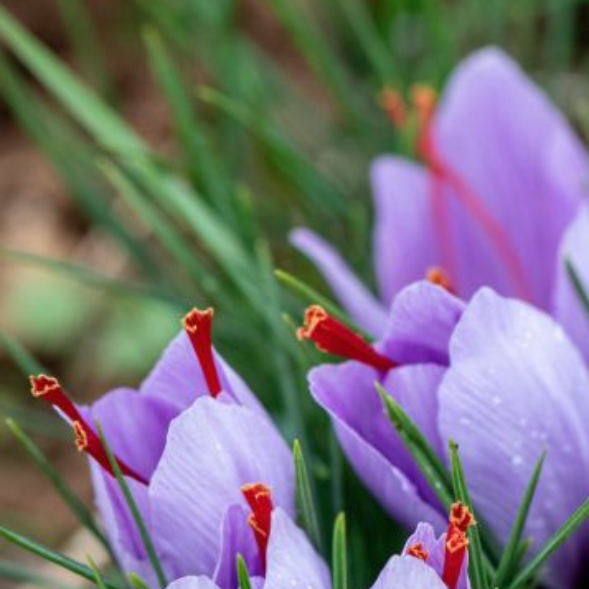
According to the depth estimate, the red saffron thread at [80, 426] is 8.0 inches from the camera.
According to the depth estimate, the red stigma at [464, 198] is 9.9 inches from the camera.
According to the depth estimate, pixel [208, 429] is 7.9 inches from the camera.
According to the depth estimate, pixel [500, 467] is 8.5 inches from the camera.
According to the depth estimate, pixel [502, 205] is 10.0 inches from the camera.
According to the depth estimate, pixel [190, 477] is 7.9 inches from the camera.
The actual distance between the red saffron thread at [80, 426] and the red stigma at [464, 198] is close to 2.7 inches.
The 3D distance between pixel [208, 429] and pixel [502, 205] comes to 2.8 inches.
